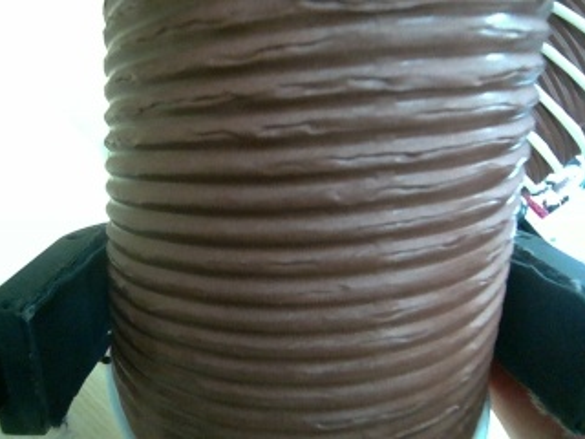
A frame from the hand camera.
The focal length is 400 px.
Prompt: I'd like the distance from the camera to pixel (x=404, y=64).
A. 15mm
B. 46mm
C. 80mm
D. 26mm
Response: B

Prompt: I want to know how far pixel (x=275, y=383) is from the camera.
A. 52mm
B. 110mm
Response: A

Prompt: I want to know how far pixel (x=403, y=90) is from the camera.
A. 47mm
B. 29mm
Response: A

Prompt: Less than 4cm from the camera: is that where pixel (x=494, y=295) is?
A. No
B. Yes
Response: A

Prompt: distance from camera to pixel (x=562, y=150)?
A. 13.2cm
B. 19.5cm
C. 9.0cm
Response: B

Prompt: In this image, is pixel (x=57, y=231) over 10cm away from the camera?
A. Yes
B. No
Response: A

